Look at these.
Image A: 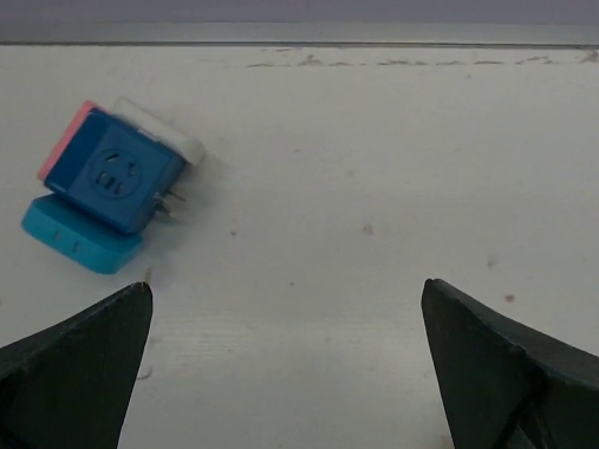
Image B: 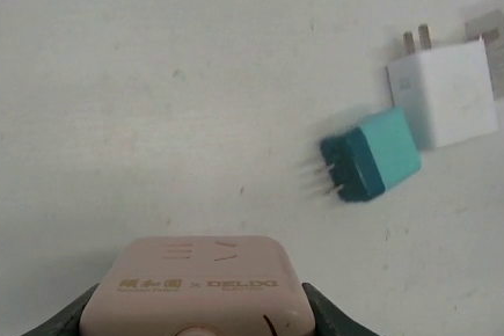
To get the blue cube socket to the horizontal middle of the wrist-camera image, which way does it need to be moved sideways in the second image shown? Left
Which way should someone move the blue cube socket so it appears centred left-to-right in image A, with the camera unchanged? Right
